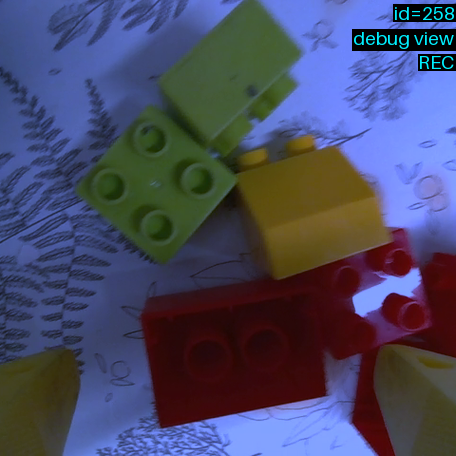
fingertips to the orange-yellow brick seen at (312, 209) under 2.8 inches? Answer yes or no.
Yes
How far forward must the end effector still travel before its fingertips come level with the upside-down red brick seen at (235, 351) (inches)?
0.4 inches
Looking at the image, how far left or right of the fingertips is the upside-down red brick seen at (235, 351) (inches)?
Right 0.1 inches
